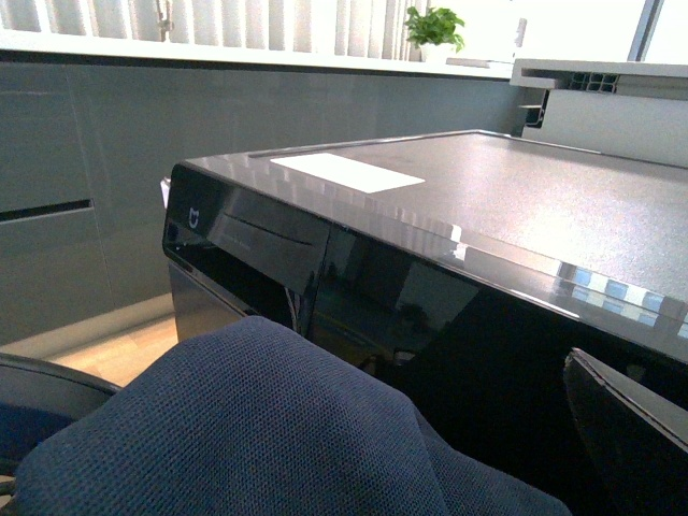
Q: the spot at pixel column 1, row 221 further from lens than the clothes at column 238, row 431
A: yes
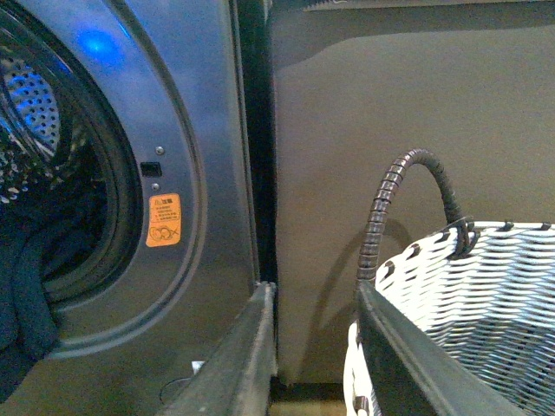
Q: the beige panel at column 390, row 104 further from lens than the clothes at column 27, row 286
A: no
